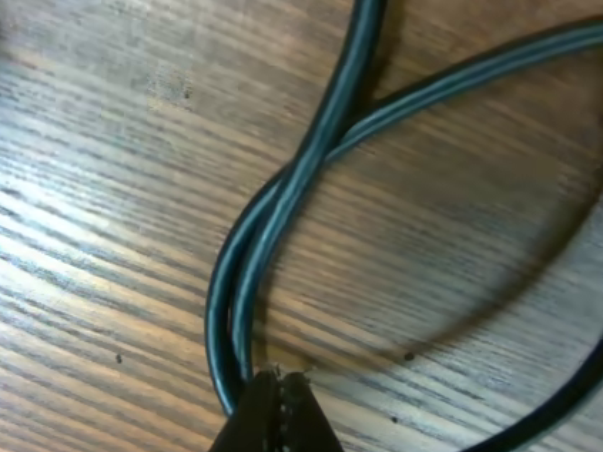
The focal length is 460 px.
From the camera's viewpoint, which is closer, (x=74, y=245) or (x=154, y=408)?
(x=74, y=245)

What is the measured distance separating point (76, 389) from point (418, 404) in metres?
0.095

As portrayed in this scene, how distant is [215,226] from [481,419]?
0.093 meters

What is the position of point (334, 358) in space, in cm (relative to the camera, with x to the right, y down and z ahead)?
(0.8, 3.5, 12.2)

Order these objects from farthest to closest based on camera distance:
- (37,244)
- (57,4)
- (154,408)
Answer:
1. (154,408)
2. (37,244)
3. (57,4)

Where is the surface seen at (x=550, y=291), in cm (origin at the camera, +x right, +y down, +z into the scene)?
(6.1, 1.6, 11.4)

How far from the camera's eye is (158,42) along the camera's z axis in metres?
0.090

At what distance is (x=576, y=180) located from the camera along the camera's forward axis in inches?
4.06

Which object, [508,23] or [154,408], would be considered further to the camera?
[154,408]

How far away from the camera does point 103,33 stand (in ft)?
0.293

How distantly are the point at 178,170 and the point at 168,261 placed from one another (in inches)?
0.91

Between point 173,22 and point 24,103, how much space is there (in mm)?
36

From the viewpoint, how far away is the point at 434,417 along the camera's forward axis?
0.131 m

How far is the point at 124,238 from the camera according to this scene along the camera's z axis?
4.21 inches

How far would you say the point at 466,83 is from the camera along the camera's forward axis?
91mm

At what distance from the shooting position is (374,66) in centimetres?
9.3

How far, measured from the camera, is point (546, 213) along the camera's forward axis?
0.106 m

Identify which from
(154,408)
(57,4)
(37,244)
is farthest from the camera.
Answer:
(154,408)

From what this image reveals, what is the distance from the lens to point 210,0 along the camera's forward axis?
0.088 m

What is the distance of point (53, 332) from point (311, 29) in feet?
0.321

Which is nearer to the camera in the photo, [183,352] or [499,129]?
[499,129]

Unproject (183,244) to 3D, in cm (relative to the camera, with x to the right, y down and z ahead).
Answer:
(-2.8, 0.4, 10.8)

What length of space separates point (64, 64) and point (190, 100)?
26 mm
